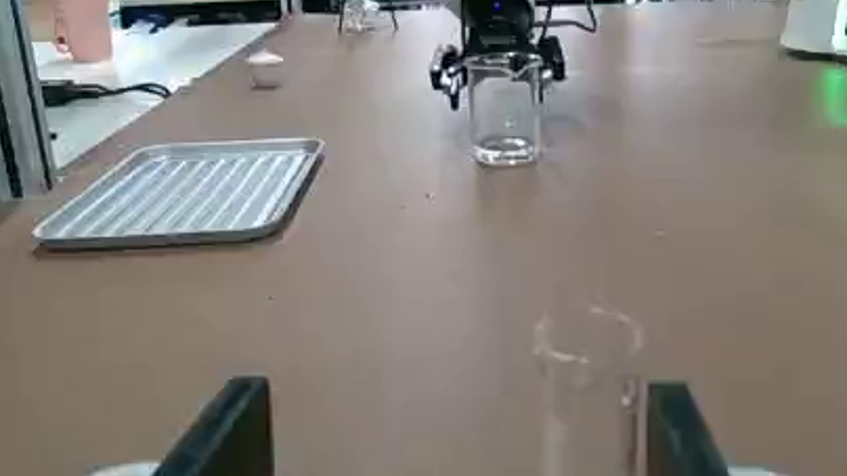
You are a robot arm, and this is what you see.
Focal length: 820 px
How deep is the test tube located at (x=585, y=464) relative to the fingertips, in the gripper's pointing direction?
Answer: Roughly 8.4 cm ahead of the tips.
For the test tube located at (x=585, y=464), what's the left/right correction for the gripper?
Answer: 3.2 cm to the right, approximately.
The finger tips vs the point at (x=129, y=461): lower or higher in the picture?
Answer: The finger tips are higher in the picture.
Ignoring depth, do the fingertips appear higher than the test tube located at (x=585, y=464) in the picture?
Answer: Yes.
